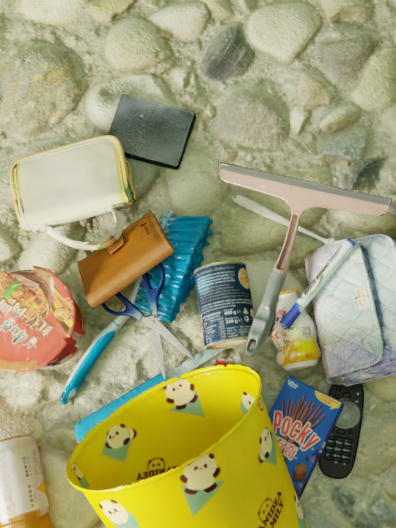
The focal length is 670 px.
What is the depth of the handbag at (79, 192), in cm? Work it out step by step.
Edge pixels: (11, 192), (134, 192)
Physical span across the line of sight ≈ 17.4 cm
Span in pixels = 134 - 11 = 123 px
Distance = focal length · physical span / span in pixels = 670 · 17.4 / 123 = 94.8 cm
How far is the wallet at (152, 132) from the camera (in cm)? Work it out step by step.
Edge pixels: (111, 122), (187, 141)
Physical span across the line of sight ≈ 11.9 cm
Span in pixels = √((187 - 111)² + (141 - 122)²) = 78 px
Distance = focal length · physical span / span in pixels = 670 · 11.9 / 78 = 102.2 cm
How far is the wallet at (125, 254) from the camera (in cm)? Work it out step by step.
Edge pixels: (83, 289), (164, 231)
Physical span across the line of sight ≈ 13.5 cm
Span in pixels = √((164 - 83)² + (289 - 231)²) = 100 px
Distance = focal length · physical span / span in pixels = 670 · 13.5 / 100 = 90.5 cm
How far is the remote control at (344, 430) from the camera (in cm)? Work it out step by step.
Edge pixels: (348, 386), (335, 478)
Physical span across the line of sight ≈ 12.8 cm
Span in pixels = √((348 - 335)² + (478 - 386)²) = 93 px
Distance = focal length · physical span / span in pixels = 670 · 12.8 / 93 = 92.2 cm
